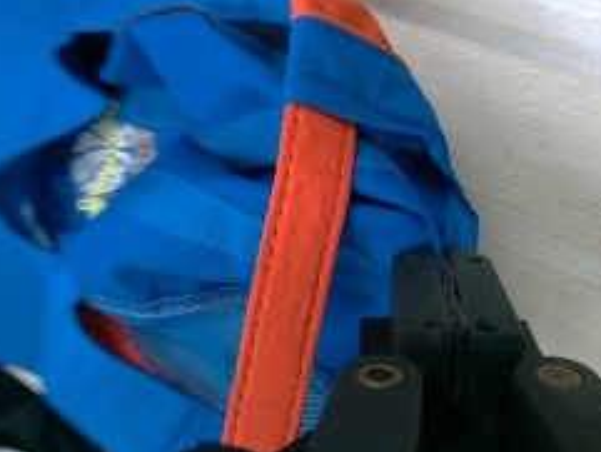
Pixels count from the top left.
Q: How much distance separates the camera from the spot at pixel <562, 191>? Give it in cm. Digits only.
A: 14.2
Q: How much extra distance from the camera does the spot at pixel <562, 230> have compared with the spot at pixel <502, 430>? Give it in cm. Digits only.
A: 6.7
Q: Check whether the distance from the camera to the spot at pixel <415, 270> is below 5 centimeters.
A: no
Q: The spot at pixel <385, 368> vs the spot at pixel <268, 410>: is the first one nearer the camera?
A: yes
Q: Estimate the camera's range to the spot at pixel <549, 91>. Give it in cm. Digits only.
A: 14.4
